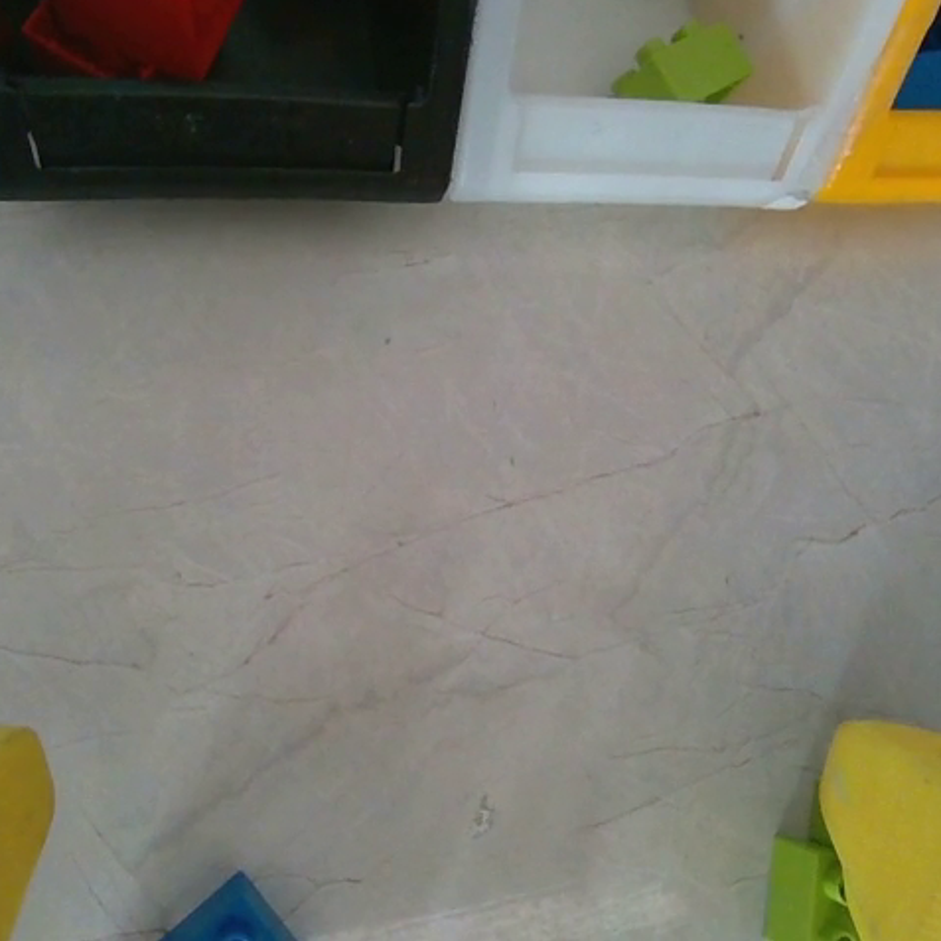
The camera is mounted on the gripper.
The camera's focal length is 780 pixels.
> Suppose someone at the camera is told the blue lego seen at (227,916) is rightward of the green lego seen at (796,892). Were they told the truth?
no
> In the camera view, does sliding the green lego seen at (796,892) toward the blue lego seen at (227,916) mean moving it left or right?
left
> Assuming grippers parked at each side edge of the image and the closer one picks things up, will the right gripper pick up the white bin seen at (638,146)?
yes
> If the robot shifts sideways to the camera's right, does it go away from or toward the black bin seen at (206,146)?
away from
